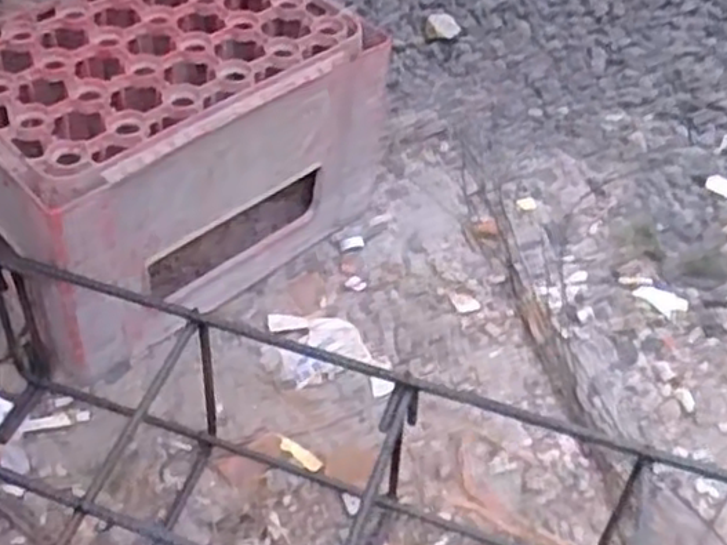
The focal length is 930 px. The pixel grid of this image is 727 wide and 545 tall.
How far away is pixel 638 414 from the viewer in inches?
38.72

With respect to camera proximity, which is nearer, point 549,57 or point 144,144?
point 144,144

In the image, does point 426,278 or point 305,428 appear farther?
point 426,278

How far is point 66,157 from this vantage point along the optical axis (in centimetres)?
81.1

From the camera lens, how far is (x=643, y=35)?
1.460 metres

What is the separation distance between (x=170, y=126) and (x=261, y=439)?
324 mm

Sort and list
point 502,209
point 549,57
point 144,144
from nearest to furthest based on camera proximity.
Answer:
point 144,144
point 502,209
point 549,57

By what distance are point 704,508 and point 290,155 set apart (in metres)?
0.523

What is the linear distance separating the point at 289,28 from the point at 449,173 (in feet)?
1.101

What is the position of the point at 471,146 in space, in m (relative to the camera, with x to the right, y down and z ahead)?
(0.144, -0.172, 1.273)

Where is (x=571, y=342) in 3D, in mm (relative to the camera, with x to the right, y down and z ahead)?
(223, 74, 1044)

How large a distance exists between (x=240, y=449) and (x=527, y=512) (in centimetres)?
27.6

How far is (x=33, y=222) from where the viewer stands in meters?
0.821

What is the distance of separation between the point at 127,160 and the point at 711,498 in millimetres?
625

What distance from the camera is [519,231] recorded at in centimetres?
117.1

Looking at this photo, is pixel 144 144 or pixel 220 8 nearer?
pixel 144 144

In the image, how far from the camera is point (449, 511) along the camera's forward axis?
90.4 centimetres

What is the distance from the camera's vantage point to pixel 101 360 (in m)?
0.956

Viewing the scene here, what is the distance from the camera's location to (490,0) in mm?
1514

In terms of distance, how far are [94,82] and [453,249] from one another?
473 mm

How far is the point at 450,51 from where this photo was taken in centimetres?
142.6

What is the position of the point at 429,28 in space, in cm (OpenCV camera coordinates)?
(10.2, -38.3, 144.5)

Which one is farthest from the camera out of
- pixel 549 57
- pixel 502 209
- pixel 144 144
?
pixel 549 57
